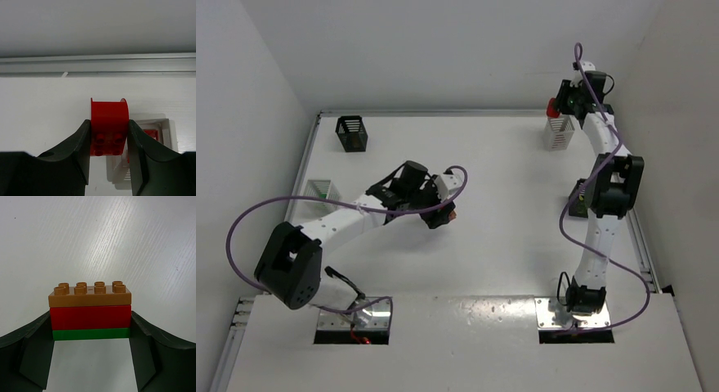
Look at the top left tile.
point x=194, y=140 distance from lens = 26.5 cm.
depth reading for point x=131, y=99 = 31.2 cm.
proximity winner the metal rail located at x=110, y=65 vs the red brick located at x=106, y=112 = The red brick.
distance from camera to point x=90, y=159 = 30.7 cm.
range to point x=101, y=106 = 14.0 cm.
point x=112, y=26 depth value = 26.2 cm.
